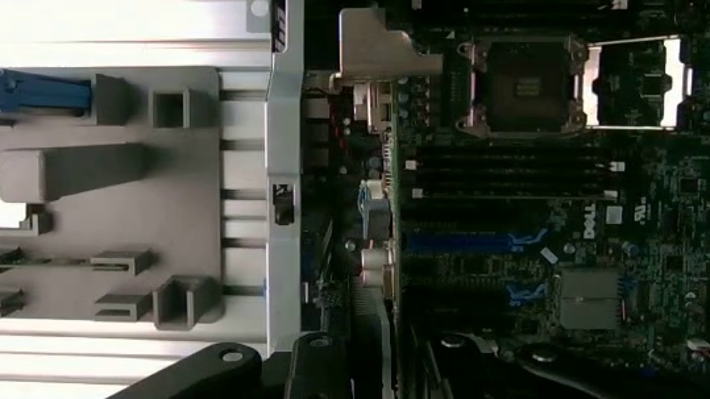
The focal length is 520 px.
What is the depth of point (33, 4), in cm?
42.0
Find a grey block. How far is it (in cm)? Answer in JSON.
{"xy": [36, 177], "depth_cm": 27.6}
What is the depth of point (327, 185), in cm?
39.2
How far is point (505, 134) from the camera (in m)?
0.384
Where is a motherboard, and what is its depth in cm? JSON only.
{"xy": [551, 161], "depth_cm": 38.2}
